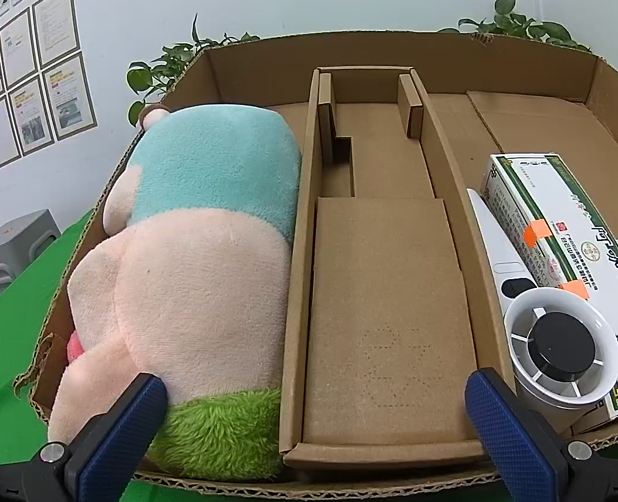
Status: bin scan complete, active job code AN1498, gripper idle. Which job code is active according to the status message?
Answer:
The active job code is AN1498.
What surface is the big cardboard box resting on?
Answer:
It is resting on a surface that is green, like a green tablecloth.
Tell me the distance between the camera and the point at (557,346).
Answer:
approx. 11.3 cm
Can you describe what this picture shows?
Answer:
Two dark blue gripper fingers reach toward an open cardboard box holding a pink, teal and green plush toy, a cardboard insert, a white and green printed box, and a white round object with a black center.
The cardboard insert at (384,308) closer than the plush toy at (191,267)? Reply YES or NO.
Answer:
NO
